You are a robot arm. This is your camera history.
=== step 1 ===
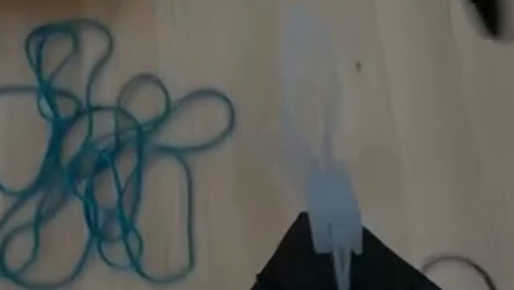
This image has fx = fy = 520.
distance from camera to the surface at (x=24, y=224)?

28.2cm

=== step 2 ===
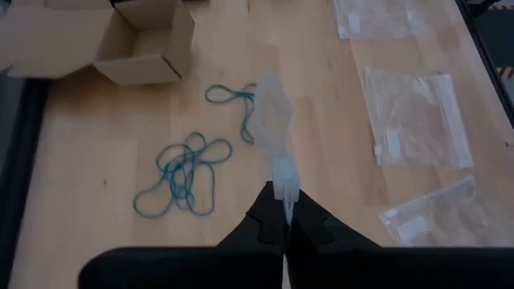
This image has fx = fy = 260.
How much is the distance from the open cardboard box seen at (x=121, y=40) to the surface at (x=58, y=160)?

18.8cm

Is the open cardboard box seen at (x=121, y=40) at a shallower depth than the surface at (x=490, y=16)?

Yes

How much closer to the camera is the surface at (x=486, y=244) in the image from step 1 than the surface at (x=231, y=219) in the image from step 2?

6.8cm

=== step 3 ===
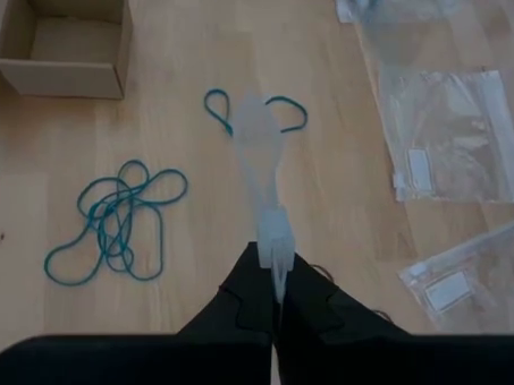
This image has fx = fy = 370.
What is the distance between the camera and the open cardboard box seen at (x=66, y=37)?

38.2cm

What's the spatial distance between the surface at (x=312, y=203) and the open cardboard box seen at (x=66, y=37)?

31.5cm

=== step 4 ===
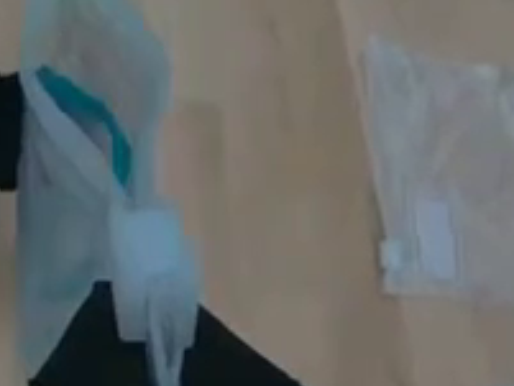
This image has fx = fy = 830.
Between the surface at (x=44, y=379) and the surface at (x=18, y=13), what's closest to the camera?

The surface at (x=44, y=379)

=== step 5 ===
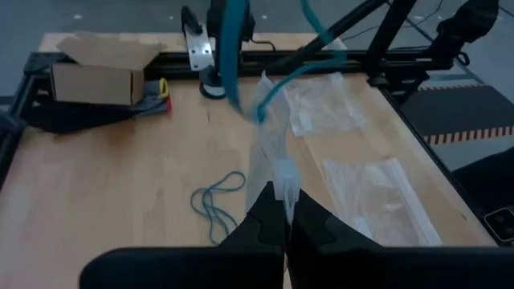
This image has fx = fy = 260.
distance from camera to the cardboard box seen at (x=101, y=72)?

36.8cm

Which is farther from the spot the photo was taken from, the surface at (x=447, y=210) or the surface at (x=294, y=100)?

The surface at (x=294, y=100)

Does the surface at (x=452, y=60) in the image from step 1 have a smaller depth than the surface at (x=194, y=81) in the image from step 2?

Yes

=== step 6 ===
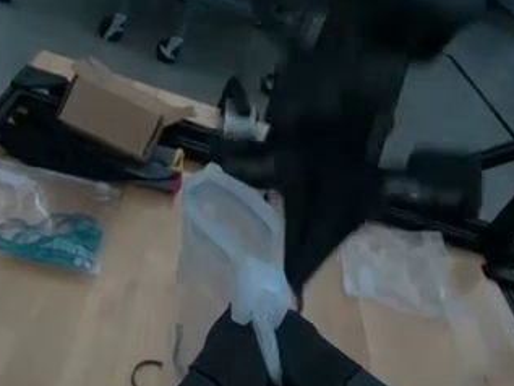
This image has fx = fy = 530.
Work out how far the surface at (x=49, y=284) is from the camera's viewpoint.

47.5cm

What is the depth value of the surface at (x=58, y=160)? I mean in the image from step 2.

33.5cm

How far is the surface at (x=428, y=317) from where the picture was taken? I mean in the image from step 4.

46.7cm

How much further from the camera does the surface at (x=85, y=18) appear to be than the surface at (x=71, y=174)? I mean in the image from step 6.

219.3cm

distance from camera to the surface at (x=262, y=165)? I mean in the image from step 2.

36.1cm

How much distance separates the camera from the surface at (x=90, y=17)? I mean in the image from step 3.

39.1cm

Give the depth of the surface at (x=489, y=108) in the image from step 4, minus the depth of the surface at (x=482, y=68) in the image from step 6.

-451.4cm

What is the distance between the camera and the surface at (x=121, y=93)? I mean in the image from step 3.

36.2cm

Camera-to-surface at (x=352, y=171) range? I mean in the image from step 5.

46.3cm

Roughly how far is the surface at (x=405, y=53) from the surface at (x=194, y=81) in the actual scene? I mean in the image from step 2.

36.9cm

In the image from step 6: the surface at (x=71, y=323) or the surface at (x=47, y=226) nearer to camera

The surface at (x=71, y=323)

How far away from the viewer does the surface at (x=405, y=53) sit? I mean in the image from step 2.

45.5cm

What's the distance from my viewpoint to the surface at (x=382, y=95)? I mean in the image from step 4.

52.7cm

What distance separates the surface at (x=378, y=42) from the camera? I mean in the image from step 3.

44.6cm

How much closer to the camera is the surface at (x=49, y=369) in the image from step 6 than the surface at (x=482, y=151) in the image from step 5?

120.6cm

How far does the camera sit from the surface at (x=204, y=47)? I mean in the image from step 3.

40.7cm

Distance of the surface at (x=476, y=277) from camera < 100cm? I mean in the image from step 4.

Yes

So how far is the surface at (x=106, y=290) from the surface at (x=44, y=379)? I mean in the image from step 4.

2.7cm

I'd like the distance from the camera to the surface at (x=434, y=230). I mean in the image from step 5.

41.3cm

